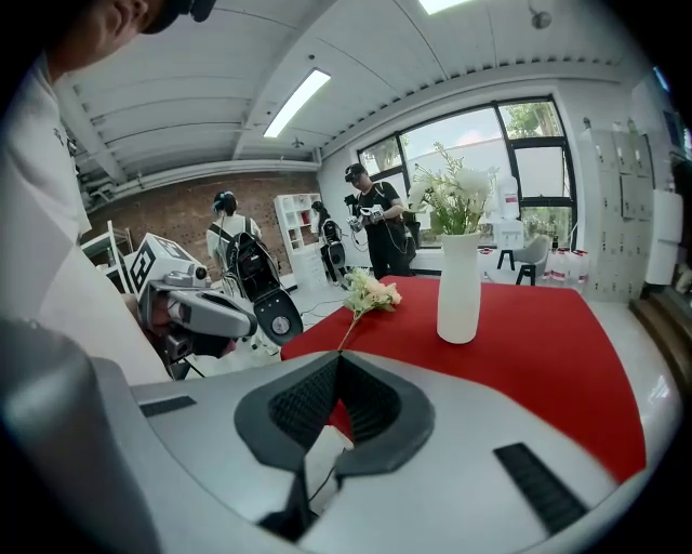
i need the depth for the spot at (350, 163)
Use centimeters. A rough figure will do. 296 centimeters
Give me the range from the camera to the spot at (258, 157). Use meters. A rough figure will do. 2.75 meters
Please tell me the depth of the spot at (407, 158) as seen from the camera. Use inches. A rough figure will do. 96 inches
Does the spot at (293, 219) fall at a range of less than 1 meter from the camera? no
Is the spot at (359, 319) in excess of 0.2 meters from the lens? yes
